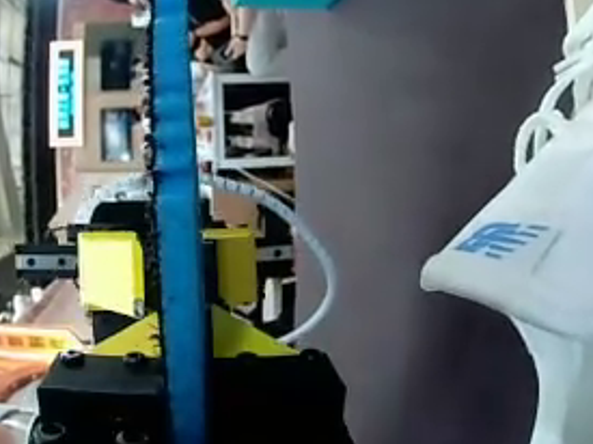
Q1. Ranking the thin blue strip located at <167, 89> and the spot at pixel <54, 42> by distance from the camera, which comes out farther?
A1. The spot at pixel <54, 42>

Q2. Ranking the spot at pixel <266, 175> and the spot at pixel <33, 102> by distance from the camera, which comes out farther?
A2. The spot at pixel <33, 102>

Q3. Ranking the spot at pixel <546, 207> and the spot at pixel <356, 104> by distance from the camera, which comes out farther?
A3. The spot at pixel <356, 104>

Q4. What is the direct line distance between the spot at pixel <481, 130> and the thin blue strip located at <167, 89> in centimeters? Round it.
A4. 32cm

